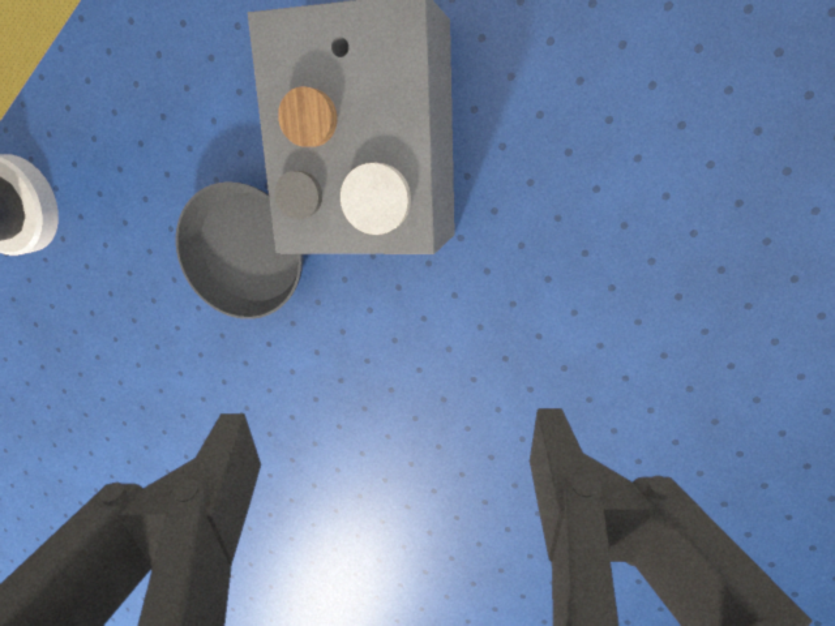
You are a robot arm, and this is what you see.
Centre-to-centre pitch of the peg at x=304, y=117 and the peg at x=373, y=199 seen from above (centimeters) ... 6.5
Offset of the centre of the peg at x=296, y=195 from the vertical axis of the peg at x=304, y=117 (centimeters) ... 4.9
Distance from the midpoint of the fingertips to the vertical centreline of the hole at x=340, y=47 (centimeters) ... 15.6
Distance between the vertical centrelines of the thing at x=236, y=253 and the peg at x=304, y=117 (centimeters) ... 13.9
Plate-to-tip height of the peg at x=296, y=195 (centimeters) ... 0.7
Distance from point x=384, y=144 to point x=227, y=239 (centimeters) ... 19.4
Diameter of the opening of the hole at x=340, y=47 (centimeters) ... 1.1
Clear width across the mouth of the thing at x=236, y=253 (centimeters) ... 10.9
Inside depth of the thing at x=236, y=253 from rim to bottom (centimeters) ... 2.1
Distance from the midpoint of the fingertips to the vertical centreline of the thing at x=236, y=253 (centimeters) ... 21.2
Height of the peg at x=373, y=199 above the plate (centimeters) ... 0.8
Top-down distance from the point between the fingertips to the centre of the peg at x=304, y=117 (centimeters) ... 14.4
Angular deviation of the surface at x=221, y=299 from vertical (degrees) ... 22
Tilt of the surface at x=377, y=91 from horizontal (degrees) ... 0
